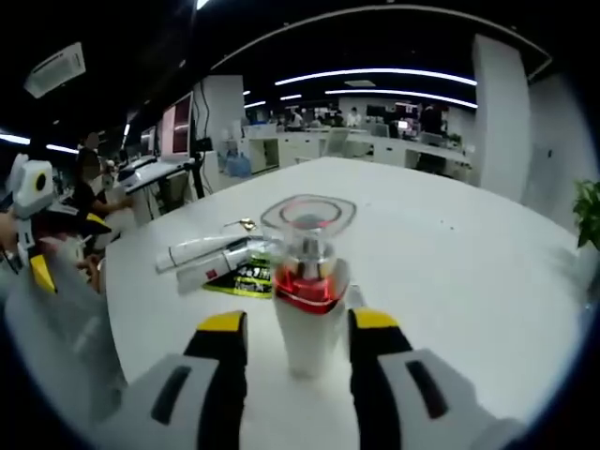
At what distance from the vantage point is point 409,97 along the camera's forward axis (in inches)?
156.71

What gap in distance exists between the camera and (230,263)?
0.279 m

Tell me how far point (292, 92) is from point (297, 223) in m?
6.112

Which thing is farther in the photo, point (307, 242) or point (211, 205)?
point (211, 205)

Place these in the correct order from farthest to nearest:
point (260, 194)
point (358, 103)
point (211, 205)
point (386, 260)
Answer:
point (358, 103)
point (260, 194)
point (211, 205)
point (386, 260)

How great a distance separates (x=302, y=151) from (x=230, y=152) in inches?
81.04

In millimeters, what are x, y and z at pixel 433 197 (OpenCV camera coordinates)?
(436, -87, 519)

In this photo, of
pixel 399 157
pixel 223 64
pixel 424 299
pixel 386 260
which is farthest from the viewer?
pixel 223 64

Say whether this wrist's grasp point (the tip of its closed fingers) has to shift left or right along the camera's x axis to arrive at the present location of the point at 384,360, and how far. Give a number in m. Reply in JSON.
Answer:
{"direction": "right", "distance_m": 0.022}

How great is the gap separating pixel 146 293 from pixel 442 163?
351.8cm

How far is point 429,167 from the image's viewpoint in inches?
100.40

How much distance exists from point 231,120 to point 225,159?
4.427ft

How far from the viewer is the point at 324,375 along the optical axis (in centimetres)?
14.8

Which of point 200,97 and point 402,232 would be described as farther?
point 200,97

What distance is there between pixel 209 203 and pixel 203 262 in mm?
357

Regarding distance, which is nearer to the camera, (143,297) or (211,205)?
(143,297)

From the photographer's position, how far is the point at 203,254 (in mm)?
326

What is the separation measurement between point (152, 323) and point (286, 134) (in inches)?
128.65

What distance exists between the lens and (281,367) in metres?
0.158

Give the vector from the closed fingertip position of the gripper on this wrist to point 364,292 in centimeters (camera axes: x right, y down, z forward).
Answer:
(7.7, 3.5, 11.4)

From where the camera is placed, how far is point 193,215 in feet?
1.647

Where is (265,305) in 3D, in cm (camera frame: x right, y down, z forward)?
(-4.1, 10.4, 23.5)

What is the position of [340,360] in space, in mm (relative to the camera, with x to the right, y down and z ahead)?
(43, 138, 161)

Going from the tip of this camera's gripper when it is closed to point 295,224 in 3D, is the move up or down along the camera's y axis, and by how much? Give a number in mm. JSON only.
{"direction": "up", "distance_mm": 55}

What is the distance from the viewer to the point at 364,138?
2.419m

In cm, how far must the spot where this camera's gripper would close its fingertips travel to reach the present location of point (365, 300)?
13.4

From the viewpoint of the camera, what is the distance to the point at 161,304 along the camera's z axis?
22.5 cm
